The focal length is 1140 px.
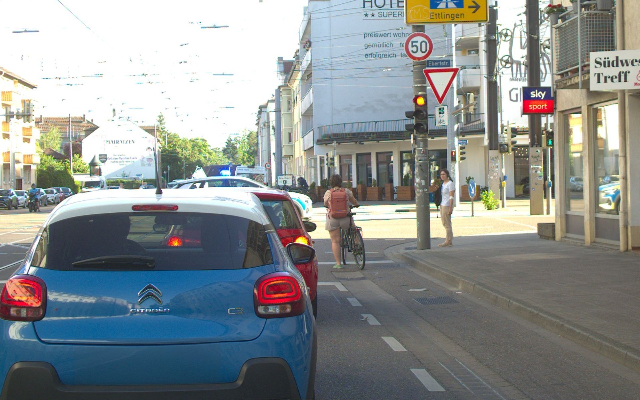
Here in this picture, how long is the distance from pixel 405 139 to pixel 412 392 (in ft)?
193

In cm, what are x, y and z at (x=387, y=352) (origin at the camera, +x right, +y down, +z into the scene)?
(63, 141, 1033)

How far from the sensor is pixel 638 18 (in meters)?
18.8

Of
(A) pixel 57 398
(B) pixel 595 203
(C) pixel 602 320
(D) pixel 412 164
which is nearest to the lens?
(A) pixel 57 398

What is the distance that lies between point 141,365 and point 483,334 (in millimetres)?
6382

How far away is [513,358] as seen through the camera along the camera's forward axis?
32.2ft

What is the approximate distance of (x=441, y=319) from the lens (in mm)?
12749

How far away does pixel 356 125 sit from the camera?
73.9 meters

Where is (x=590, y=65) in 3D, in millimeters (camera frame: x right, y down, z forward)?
(4579, -2165, 19155)

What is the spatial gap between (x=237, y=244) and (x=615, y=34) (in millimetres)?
14559

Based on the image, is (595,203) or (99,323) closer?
(99,323)

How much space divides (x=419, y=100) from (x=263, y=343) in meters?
69.3

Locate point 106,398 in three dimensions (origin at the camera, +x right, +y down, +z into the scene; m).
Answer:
(-1.01, 0.96, 5.48)

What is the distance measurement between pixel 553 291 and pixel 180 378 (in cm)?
927

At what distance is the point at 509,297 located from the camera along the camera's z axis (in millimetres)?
13510

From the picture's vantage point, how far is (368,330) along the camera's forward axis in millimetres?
11952

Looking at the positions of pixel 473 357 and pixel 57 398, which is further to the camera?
pixel 473 357

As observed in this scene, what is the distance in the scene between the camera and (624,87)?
58.0 feet

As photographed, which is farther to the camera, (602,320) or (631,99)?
(631,99)

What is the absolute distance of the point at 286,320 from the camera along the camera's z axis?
227 inches

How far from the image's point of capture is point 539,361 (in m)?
9.70

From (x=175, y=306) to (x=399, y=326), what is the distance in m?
7.03

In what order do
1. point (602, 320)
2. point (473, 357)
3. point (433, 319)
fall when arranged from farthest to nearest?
point (433, 319), point (602, 320), point (473, 357)
